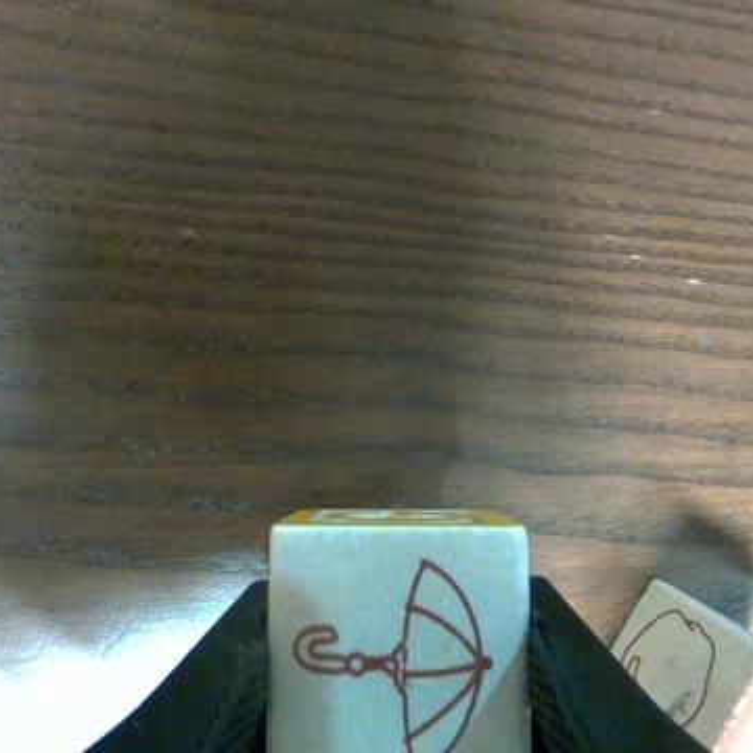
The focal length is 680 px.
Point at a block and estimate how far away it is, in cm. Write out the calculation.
Position in the image: (396, 582)
Endpoints: (268, 630), (526, 630)
Size in pixels = 526 - 268 = 258 px
Real size: about 3.0 cm
Depth = focal length * real size / size in pixels = 680 * 3.0 / 258 = 7.9 cm
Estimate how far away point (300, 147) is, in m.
0.11
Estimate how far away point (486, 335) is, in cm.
11.8
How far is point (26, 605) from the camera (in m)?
0.10
